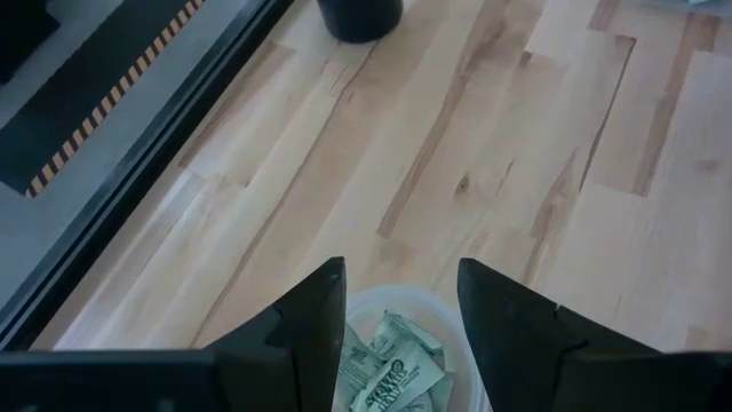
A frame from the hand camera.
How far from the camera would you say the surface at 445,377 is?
0.232 meters

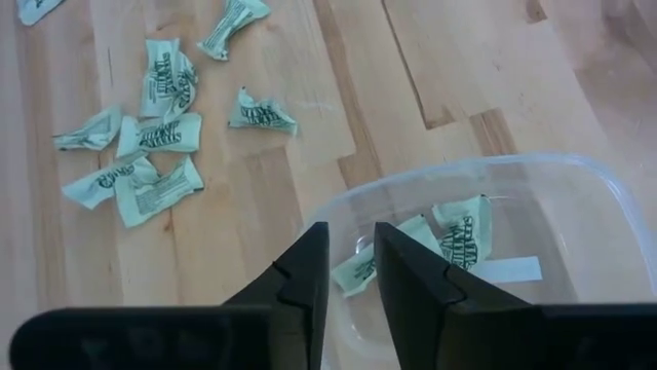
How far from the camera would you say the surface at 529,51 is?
0.196 meters

